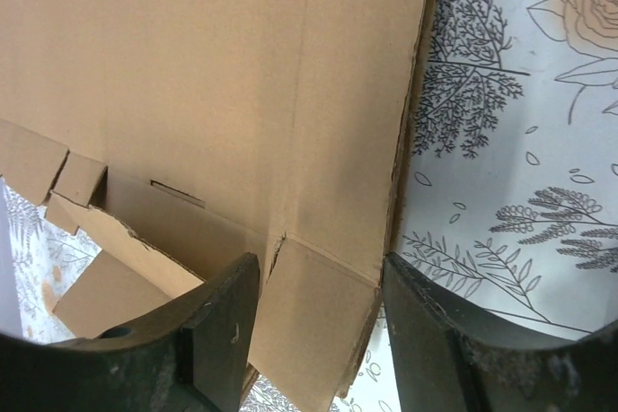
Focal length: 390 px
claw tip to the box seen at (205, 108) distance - 4.4 inches.
